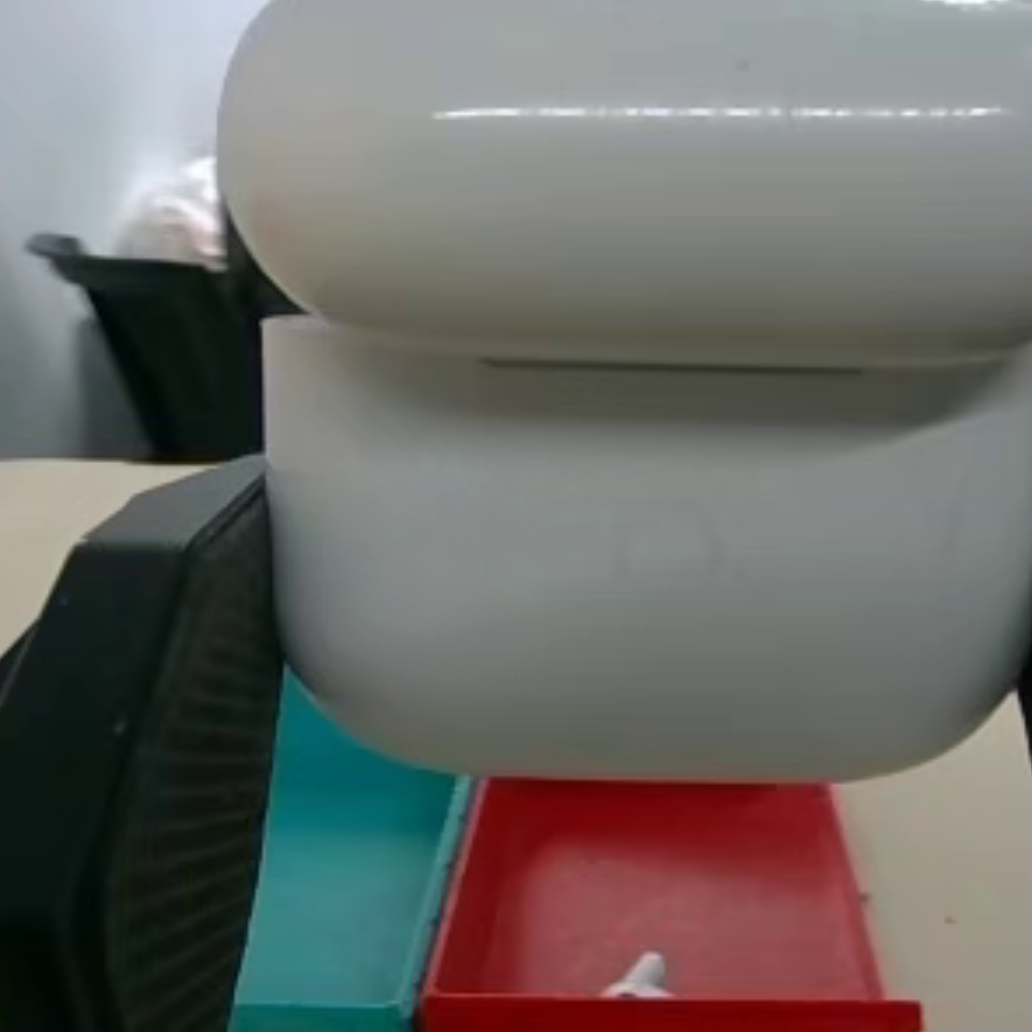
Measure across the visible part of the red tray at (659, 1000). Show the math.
Real size ~ 7.7 cm
Edge pixels: (425, 997), (914, 1005)
Size in the image = sqrt((914 - 425)**2 + (1005 - 997)**2) = 489 px
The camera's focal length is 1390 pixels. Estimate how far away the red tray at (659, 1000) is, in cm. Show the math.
Distance from the camera = focal length * real size / size in the image = 1390 * 7.7 / 489 = 21.9 cm
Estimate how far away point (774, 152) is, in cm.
7.4
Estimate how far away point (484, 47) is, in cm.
7.5
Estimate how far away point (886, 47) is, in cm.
7.5
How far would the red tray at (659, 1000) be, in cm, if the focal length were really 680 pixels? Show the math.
Distance from the camera = focal length * real size / size in the image = 680 * 7.7 / 489 = 10.7 cm
